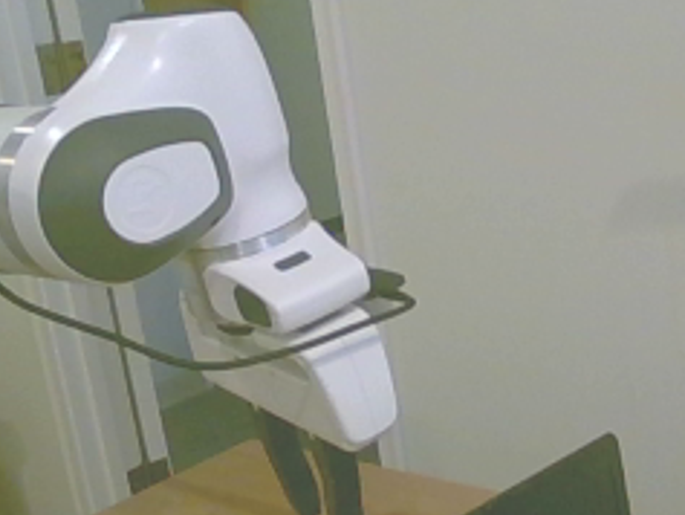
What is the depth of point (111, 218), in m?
0.56
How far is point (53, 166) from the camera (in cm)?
55.1
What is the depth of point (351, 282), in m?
0.64
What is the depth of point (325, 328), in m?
0.63
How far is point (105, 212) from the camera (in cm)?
55.8
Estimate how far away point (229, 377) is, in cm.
75.2
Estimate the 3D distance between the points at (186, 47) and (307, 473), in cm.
31.0
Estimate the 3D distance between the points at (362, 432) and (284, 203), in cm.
13.8
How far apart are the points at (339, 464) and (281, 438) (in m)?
0.07
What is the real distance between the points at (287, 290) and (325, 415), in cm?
7.9
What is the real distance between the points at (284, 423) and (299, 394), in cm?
9.4
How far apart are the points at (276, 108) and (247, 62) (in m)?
0.03
